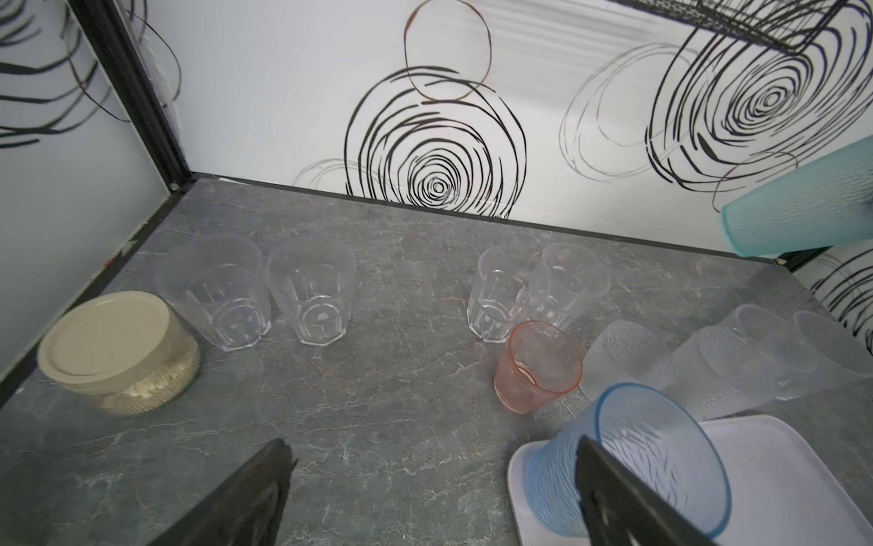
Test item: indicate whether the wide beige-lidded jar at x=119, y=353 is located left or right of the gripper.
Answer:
Left!
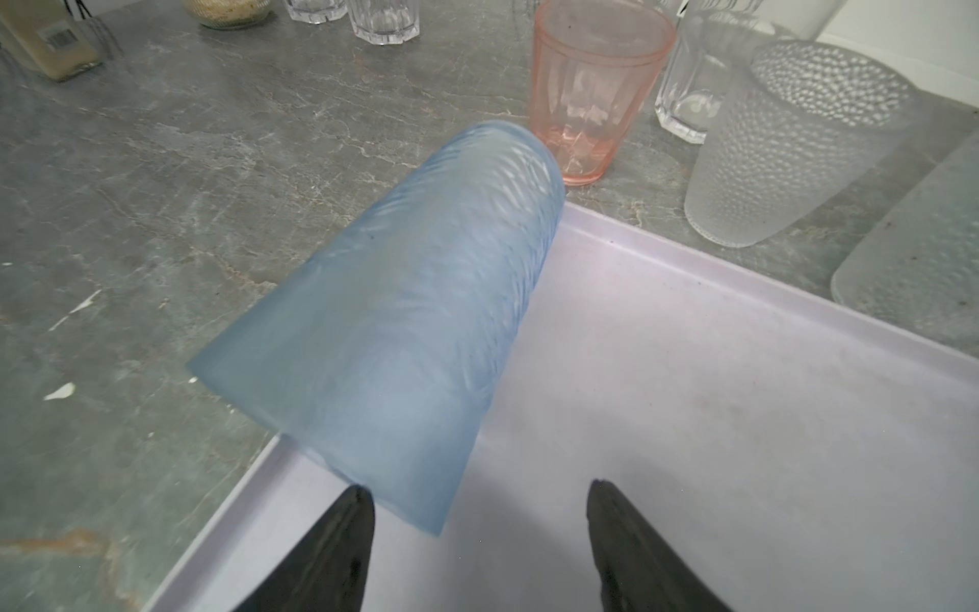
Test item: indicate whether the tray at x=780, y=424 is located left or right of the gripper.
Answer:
Right!
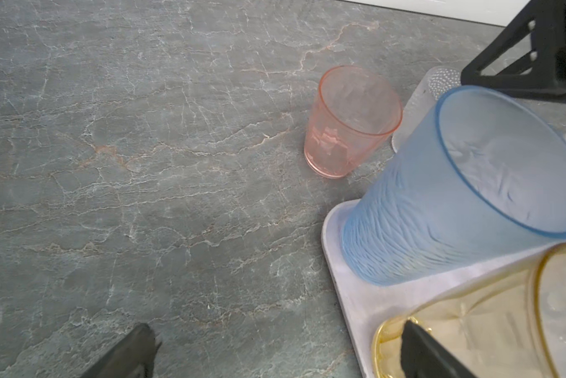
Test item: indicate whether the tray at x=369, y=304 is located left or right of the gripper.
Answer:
Right!
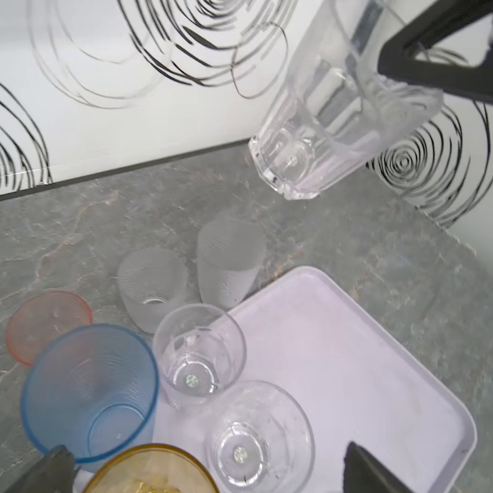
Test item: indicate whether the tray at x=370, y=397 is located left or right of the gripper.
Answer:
Right!
